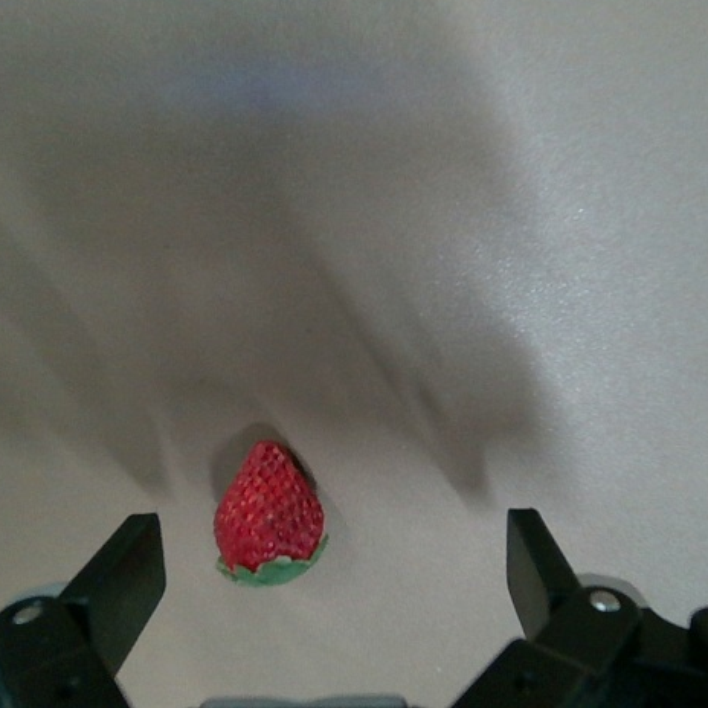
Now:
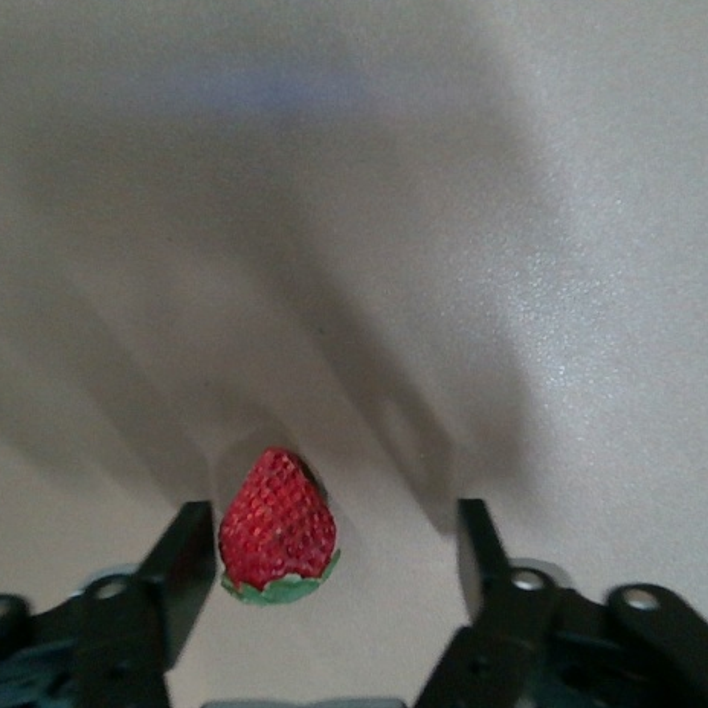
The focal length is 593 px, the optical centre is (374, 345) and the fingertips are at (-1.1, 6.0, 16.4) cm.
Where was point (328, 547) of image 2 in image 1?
[317, 531]
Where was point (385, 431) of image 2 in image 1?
[372, 422]
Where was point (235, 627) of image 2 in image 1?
[230, 608]
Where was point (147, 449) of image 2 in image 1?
[146, 441]
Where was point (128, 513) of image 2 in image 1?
[125, 503]
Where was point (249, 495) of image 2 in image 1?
[242, 484]
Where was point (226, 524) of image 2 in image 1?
[221, 511]
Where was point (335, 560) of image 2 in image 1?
[323, 544]
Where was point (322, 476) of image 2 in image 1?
[311, 466]
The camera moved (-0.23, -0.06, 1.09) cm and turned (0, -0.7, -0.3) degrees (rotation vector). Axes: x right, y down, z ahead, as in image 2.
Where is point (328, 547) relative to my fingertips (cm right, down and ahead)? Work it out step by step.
In image 1: (317, 531)
Lens distortion: small
Without the rotation = (317, 531) rotated by (0, 0.7, 0.3) degrees = (323, 531)
Shift in y = 531 - 547 = -16 px
Pixels from centre = 531 - 345 = 186 px
Depth = (focal length * move down - pixels from centre * move ahead) / shift = (593 * (-0.06) - 186 * 1.09) / (-16) = (-35.58 - 202.74) / (-16) = -238.32 / (-16) = 14.9 cm
Right of the camera = (x - centre x) * depth / focal length = (328 - 374) * 14.9 / 593 = -1.2 cm
Down from the camera = (y - centre y) * depth / focal length = (547 - 345) * 14.9 / 593 = 5.1 cm
From the fingertips = (right, down, depth) - fingertips = (-1.2, 5.1, 14.9) - (-1.1, 6.0, 16.4) = (-0.1, -0.9, -1.5) cm
Between the fingers? maybe
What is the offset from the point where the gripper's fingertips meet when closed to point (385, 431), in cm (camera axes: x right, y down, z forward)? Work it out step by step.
In image 1: (372, 422)
Lens distortion: small
Without the rotation = (372, 422) rotated by (0, 0.7, 0.3) degrees = (379, 422)
Shift in y = 422 - 431 = -9 px, too small to triangulate
Estimated depth ~ 15.0 cm
Right of the camera = (x - centre x) * depth / focal length = (385 - 374) * 15.0 / 593 = 0.3 cm
Down from the camera = (y - centre y) * depth / focal length = (431 - 345) * 15.0 / 593 = 2.2 cm
From the fingertips = (right, down, depth) - fingertips = (0.3, 2.2, 15.0) - (-1.1, 6.0, 16.4) = (1.4, -3.8, -1.4) cm
Between the fingers? no
